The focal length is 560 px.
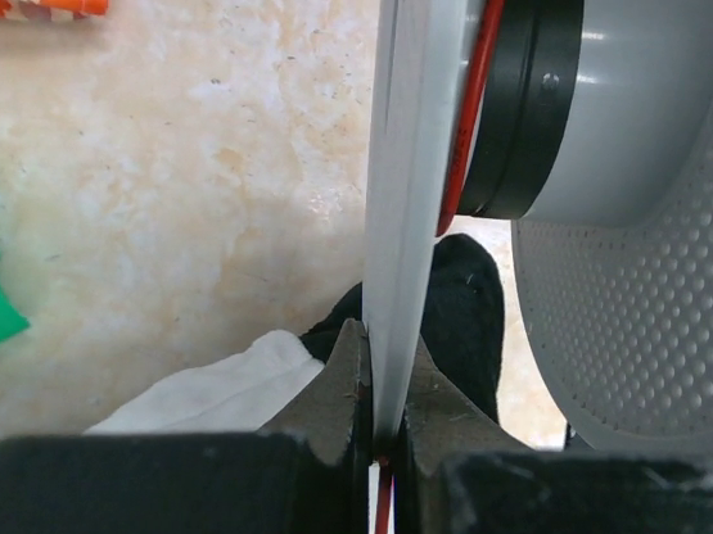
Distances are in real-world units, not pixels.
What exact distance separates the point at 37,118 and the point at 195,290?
151mm

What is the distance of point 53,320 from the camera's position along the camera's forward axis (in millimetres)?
348

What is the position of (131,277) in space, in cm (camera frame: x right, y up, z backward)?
(-14.2, -0.7, -35.9)

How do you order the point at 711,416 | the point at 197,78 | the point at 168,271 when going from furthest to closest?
1. the point at 197,78
2. the point at 168,271
3. the point at 711,416

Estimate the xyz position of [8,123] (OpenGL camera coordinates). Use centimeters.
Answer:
(-22.2, 9.2, -36.4)

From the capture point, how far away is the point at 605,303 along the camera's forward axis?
14.3 centimetres

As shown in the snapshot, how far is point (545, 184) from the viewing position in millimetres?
132

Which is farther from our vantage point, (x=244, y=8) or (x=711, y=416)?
(x=244, y=8)

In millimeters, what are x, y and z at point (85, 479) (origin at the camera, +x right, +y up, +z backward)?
(-16, -13, -33)

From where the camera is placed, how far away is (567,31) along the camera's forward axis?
0.12 meters

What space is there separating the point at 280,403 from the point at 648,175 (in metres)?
0.18

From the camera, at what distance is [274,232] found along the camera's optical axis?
378 mm

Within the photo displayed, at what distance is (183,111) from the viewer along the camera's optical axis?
0.38 meters

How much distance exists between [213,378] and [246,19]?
0.870ft

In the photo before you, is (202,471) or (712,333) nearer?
(202,471)

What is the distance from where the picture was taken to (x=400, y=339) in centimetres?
8.6

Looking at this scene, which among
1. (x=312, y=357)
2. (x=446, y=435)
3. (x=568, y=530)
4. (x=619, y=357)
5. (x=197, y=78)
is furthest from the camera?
(x=197, y=78)

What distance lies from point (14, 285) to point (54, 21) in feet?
0.59

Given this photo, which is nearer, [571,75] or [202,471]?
[202,471]

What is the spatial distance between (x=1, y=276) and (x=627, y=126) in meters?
0.36

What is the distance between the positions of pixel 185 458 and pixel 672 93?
124 millimetres

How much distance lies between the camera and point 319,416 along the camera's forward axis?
8.5 centimetres

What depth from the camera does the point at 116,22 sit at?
386 mm
